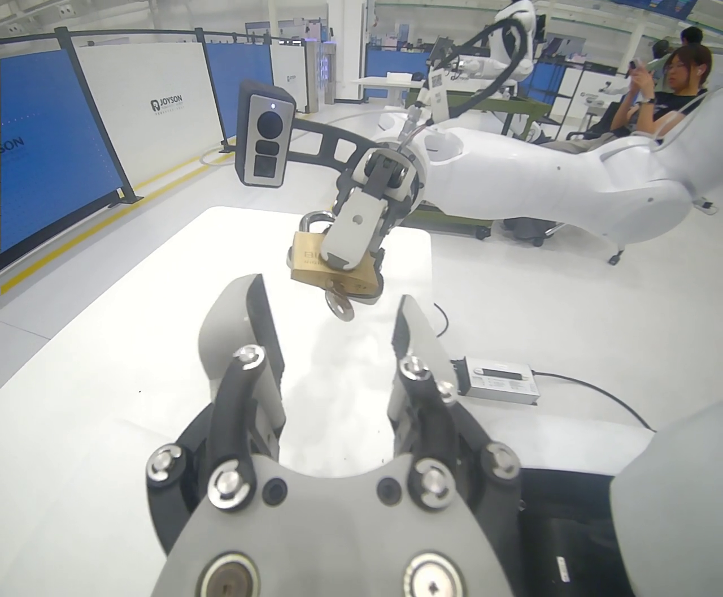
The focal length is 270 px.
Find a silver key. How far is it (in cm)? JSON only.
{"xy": [340, 307], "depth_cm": 13.3}
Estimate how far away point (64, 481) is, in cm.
26.0
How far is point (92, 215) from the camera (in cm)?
194.0
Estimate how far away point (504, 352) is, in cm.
114.2
